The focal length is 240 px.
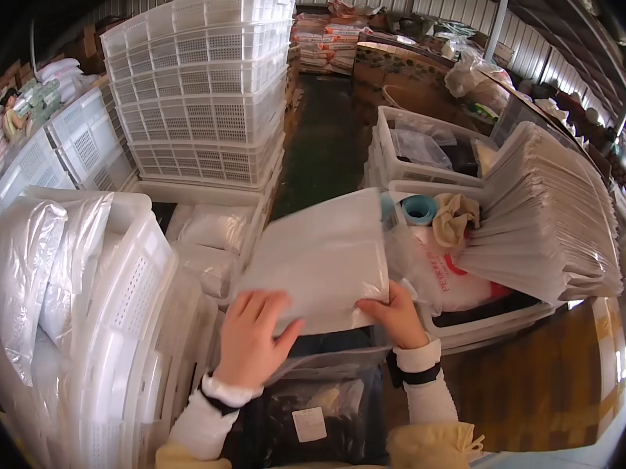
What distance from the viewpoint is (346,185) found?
140.5 cm

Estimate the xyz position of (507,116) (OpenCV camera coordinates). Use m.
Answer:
(0.980, -0.615, 0.812)

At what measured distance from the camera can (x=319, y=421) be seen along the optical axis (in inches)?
12.23

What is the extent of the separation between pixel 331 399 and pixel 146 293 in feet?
1.07

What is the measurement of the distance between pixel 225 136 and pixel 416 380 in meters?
0.78

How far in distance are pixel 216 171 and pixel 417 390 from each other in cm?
85.5

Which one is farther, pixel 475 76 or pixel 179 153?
pixel 475 76

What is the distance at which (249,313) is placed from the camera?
0.25m

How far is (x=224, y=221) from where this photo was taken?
2.495ft

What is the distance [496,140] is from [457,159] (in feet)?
1.65

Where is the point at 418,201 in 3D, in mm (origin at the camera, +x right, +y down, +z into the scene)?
(254, -82, 539)

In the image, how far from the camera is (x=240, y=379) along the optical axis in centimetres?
22.2

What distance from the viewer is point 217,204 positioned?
82.8 centimetres

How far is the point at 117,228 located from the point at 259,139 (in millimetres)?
563

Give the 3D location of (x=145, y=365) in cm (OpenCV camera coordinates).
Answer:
(-20.7, 15.9, 20.9)

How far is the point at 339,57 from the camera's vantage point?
112.32 inches

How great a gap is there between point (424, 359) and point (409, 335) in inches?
1.85

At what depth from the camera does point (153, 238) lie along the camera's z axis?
24.3 centimetres

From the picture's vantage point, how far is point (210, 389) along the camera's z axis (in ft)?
0.69
